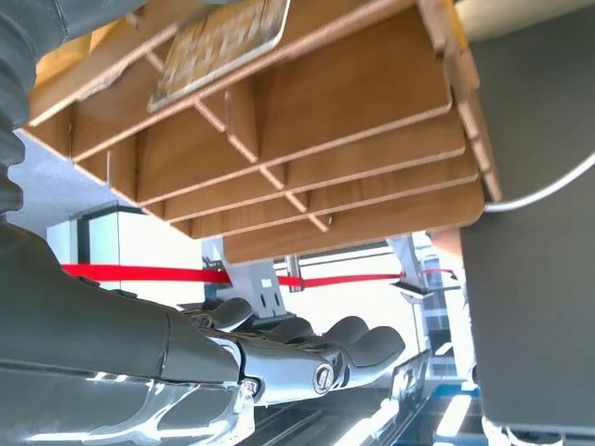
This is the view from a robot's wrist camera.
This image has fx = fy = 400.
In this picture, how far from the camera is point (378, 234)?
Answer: Approximately 24.9 centimeters.
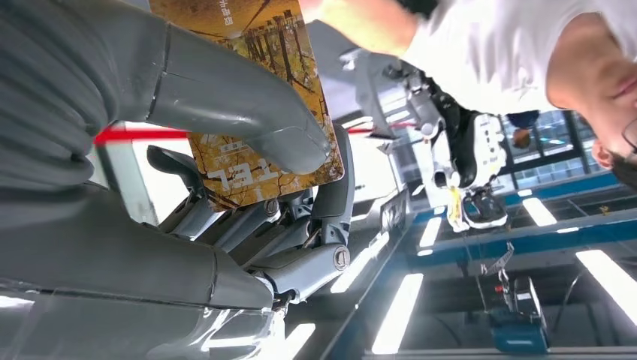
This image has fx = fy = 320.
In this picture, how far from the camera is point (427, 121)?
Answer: Approximately 173.4 centimeters.
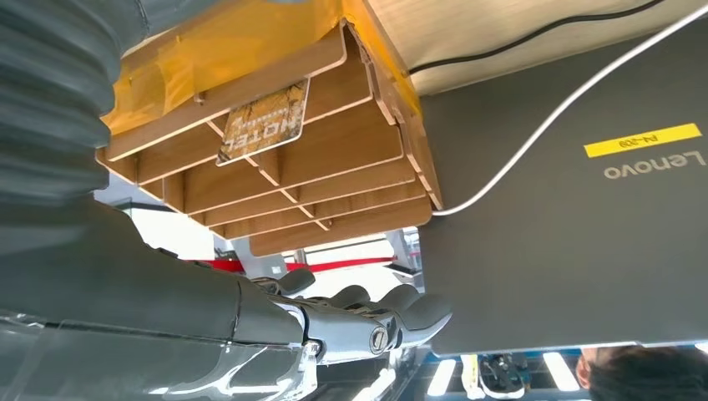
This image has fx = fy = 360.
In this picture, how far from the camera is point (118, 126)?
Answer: Approximately 24.9 centimeters.
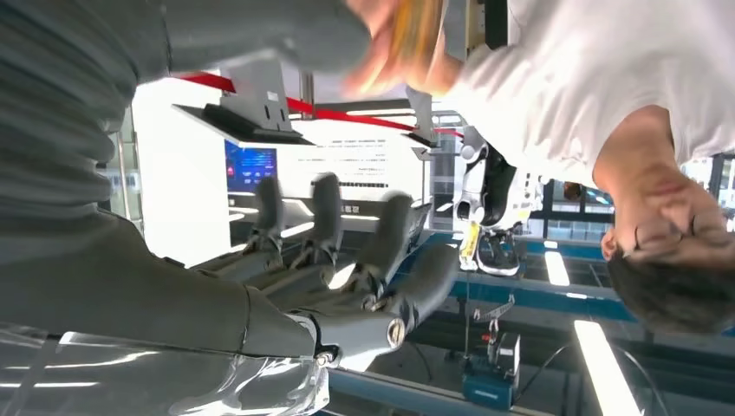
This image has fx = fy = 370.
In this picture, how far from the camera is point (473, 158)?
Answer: Approximately 177.3 centimeters.
